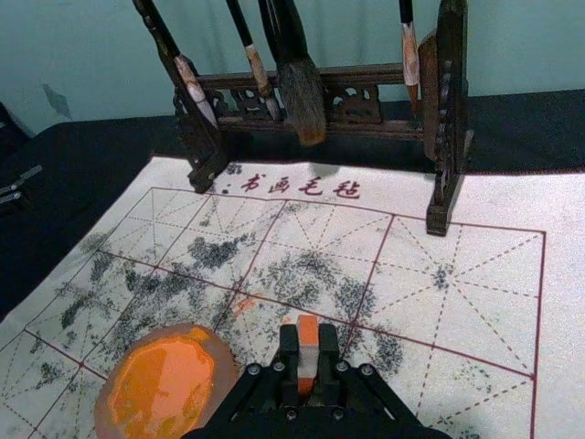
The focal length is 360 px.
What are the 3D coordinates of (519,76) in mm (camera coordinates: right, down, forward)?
(209, -130, 324)

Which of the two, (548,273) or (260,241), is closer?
(548,273)

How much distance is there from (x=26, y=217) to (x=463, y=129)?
1.806 feet

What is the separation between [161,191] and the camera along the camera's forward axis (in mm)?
427

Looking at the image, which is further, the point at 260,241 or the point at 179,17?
the point at 179,17

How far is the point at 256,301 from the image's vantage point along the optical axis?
0.277 metres

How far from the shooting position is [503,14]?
29.8 centimetres

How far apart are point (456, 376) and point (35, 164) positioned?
70.7cm

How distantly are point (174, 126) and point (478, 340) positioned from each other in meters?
0.482

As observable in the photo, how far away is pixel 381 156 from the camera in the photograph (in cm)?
33.5

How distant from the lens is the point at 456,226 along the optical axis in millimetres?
260

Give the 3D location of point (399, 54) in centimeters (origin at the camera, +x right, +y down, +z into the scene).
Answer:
(10.9, -16.5, 35.7)

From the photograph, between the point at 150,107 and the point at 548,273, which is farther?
the point at 150,107

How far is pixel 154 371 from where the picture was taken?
24.2 cm

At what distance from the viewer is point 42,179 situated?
0.569m

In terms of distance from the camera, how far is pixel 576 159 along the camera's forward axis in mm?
264

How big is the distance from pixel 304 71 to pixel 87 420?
11.45 inches
